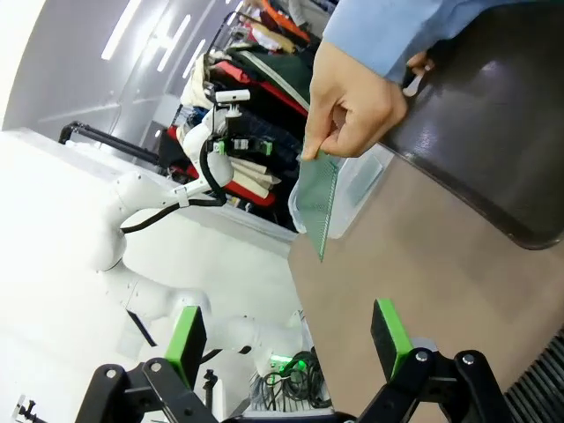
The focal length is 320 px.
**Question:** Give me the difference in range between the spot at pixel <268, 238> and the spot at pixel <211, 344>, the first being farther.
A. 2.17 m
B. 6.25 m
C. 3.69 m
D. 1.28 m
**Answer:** D

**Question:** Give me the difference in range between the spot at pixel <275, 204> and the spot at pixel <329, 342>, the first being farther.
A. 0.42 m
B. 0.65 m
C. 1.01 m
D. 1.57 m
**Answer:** D

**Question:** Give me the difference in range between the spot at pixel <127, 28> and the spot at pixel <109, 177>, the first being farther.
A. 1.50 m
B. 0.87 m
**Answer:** B

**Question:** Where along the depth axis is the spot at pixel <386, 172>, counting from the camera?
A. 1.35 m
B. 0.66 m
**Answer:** B

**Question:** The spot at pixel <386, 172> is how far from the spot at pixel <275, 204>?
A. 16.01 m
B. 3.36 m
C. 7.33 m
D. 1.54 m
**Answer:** D

